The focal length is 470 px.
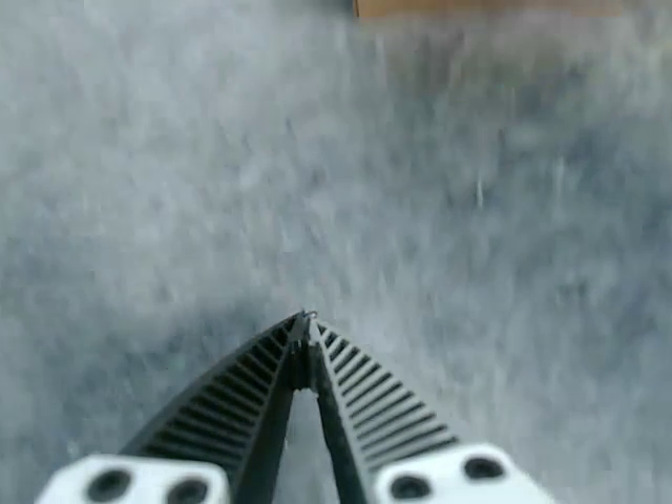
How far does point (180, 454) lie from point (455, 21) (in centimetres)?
16.2

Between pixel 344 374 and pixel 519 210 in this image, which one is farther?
pixel 519 210

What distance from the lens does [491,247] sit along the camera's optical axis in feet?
0.485

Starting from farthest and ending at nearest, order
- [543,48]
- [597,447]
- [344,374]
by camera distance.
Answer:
[543,48] > [597,447] > [344,374]

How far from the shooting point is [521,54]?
163 millimetres

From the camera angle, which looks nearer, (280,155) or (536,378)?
(536,378)

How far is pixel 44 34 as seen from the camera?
0.195 metres

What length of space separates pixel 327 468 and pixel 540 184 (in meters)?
0.109

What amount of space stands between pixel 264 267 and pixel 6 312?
92 mm

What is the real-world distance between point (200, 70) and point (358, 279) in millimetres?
101

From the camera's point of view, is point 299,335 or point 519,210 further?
point 519,210

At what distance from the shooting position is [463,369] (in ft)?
0.460

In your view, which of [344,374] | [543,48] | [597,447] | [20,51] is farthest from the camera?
[20,51]

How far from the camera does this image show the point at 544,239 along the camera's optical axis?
146mm

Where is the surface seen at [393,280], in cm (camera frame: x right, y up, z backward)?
(1.8, -0.9, -14.9)

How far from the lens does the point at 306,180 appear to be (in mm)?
162

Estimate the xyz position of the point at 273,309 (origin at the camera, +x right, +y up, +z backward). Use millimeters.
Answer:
(-20, -18, -152)

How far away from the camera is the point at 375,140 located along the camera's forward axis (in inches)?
6.38

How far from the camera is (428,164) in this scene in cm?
15.7

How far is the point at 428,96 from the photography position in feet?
0.537

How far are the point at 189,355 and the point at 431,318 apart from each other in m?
0.077

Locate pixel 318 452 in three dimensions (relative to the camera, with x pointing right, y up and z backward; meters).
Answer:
(-0.005, -0.058, -0.139)

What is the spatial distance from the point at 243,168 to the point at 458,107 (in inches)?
3.03
